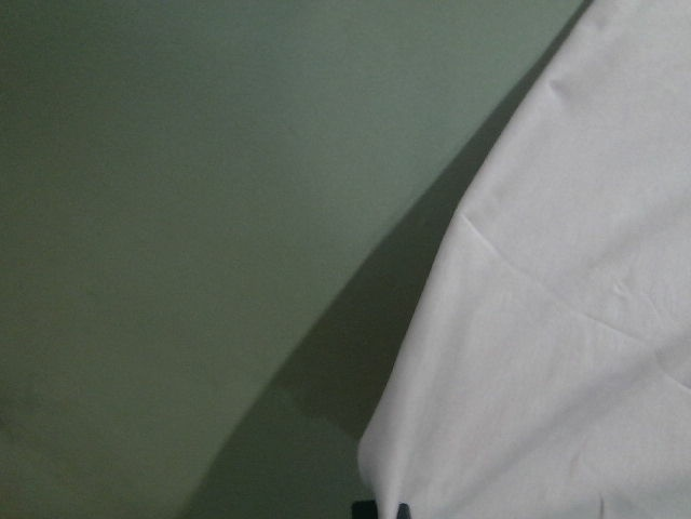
### How far is the spot at x=344, y=304 from me, looking through this camera? Reply in plain English.
As far as I can tell, the spot at x=344, y=304 is 0.216 metres from the camera.

### The spot at x=509, y=156 is how far from the camera? Reply in plain English.
From the viewpoint of this photo, the spot at x=509, y=156 is 0.225 metres away.

### 0.5 metres: is the spot at x=293, y=251 farther than that from the camera? Answer yes or no.
no

### How much distance separates the camera from the spot at x=475, y=172? Reply in plain English.
Along the camera's viewing axis, the spot at x=475, y=172 is 0.224 metres out.

### How much distance separates the camera from the spot at x=441, y=358? Reply in plain English.
Measured from the camera, the spot at x=441, y=358 is 0.215 metres away.

